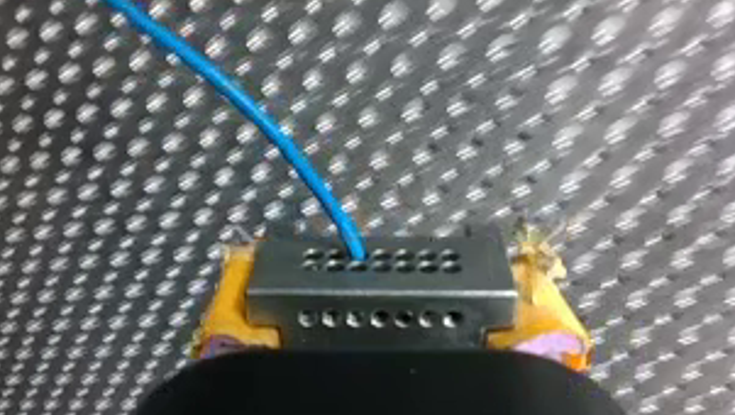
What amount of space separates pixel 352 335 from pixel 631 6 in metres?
0.203

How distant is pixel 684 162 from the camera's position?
289 mm

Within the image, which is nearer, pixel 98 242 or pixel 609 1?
pixel 609 1

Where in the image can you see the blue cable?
(233, 89)

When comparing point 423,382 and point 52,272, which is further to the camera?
point 52,272

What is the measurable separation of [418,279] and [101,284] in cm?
33.1

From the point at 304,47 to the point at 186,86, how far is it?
61 millimetres

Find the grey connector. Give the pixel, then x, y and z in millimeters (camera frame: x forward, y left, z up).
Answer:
(384,289), at (116, -3, -13)

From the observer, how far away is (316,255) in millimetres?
125

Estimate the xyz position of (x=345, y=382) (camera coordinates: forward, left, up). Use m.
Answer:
(0.084, 0.003, -0.020)

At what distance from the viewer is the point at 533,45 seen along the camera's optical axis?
0.934 feet

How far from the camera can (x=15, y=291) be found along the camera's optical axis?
43.0 cm

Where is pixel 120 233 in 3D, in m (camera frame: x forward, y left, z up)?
(0.388, 0.129, -0.014)

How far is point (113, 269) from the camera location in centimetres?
40.1

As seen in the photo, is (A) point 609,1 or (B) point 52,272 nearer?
(A) point 609,1

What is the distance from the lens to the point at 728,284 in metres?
0.307

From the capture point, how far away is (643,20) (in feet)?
0.887

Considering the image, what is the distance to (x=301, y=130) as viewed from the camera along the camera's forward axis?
33.0 centimetres

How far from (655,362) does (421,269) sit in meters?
0.253
